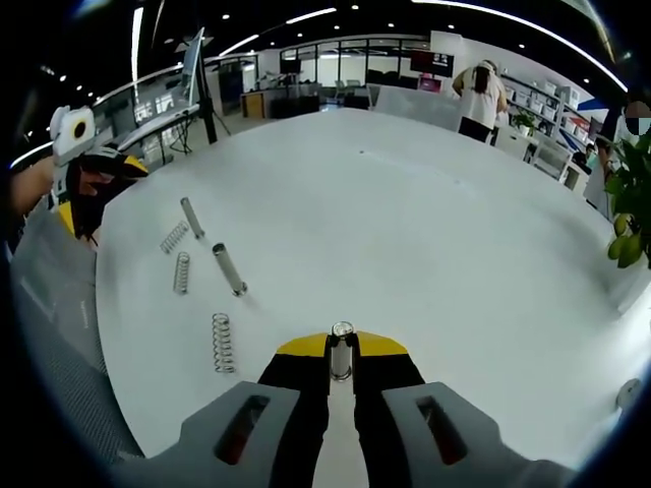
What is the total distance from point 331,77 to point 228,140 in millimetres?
4951

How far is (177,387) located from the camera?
0.110 metres

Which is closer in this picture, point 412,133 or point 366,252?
point 366,252

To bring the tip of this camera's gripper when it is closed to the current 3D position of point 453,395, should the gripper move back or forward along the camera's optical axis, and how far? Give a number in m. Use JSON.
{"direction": "back", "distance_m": 0.079}

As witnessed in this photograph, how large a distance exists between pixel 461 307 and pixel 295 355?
0.544 ft

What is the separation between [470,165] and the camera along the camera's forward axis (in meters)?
0.451

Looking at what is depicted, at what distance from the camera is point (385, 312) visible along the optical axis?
0.574ft

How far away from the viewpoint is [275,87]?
3.953 metres

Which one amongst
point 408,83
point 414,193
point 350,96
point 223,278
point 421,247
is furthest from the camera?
point 350,96

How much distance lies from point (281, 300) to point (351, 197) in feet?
0.608

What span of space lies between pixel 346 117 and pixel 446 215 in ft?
2.282

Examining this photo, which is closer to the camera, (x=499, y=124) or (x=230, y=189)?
(x=230, y=189)

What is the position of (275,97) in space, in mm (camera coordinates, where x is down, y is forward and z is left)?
(-3255, 3980, 1343)

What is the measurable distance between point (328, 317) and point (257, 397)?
0.404 ft

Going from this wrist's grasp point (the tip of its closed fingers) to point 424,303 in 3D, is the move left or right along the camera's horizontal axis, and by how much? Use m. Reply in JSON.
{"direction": "right", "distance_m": 0.078}

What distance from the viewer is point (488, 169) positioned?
17.77 inches

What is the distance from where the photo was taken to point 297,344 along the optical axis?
0.305 ft

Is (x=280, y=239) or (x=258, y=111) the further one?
(x=258, y=111)

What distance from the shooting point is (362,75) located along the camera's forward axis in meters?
3.764

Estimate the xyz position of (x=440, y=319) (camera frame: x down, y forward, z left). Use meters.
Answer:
(0.070, 0.166, -0.095)

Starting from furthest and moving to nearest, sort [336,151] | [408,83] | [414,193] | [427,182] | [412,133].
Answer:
[408,83], [412,133], [336,151], [427,182], [414,193]

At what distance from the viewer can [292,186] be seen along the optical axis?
0.334 meters

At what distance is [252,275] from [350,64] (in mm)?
5334

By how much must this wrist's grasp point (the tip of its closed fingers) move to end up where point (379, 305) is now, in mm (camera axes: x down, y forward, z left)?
(-5, 56, -36)

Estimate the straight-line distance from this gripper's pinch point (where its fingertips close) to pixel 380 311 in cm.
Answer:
6.2

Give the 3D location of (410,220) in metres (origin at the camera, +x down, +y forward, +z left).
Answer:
(-0.027, 0.271, -0.100)

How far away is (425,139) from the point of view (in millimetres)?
584
